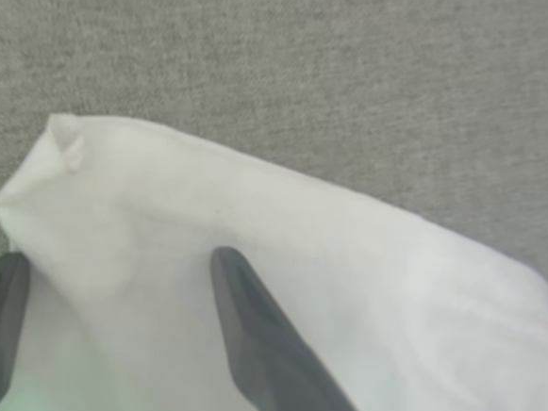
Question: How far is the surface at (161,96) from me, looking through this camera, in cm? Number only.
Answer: 11.3

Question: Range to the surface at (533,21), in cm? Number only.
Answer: 15.4

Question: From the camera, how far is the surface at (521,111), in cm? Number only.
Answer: 15.0

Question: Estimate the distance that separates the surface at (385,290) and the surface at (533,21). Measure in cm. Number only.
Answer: 8.9

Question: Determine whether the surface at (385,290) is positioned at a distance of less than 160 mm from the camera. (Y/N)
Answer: Y

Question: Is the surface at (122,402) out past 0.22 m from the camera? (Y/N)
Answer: N

